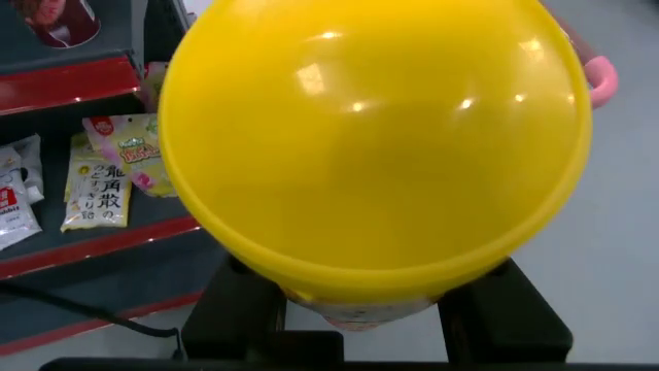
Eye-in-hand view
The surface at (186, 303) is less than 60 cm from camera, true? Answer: No.
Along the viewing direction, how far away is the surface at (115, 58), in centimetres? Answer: 38.9
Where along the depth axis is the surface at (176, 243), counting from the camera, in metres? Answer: 1.116
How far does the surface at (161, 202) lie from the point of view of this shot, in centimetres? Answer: 75.5
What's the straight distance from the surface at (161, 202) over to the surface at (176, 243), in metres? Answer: 0.412
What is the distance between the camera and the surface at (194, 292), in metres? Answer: 1.056
